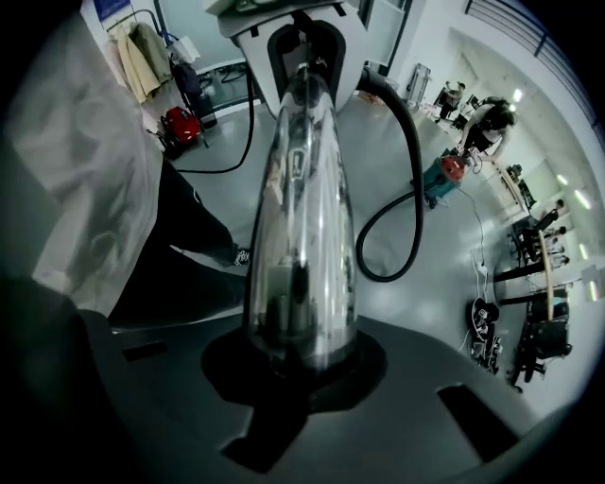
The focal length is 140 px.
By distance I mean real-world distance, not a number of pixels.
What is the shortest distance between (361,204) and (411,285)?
0.72 m

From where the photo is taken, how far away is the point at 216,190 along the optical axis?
1.09 m

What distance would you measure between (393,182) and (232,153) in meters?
1.62

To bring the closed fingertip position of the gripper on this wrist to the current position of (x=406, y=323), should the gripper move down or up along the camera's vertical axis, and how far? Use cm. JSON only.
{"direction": "down", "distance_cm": 56.2}

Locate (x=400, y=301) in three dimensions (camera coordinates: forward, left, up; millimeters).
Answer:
(821, -707, -454)

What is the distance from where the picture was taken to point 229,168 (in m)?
1.16

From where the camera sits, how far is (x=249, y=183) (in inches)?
43.94

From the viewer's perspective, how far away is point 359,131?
1.48 metres

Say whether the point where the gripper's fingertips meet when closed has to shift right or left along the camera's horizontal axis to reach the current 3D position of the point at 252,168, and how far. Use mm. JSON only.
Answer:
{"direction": "left", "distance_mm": 397}

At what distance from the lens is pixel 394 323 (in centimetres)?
76.7

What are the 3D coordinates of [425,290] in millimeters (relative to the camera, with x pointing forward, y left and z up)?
(844, -976, -422)

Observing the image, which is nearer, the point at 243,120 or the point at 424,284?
the point at 424,284

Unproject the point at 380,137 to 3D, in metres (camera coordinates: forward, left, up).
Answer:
(1.471, -1.048, 1.252)

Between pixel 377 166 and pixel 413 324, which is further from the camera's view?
pixel 377 166

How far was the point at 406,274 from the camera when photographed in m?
0.89

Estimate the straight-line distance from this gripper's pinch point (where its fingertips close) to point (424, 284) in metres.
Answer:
1.28

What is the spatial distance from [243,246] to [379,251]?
0.95 m

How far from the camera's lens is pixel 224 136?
53.99 inches

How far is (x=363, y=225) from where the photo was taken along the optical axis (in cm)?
101.2

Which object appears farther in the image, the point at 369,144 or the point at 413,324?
the point at 369,144

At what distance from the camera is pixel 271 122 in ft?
4.83

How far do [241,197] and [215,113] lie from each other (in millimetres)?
1618

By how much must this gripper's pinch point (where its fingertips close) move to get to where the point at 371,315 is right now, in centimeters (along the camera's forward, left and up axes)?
(68.5, -47.9, -45.8)

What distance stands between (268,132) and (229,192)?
0.88m

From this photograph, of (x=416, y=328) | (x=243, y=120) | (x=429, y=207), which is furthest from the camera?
(x=243, y=120)

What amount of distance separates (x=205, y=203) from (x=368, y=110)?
108.28 inches

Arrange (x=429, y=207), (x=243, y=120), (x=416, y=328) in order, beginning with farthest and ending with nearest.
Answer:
(x=243, y=120), (x=429, y=207), (x=416, y=328)
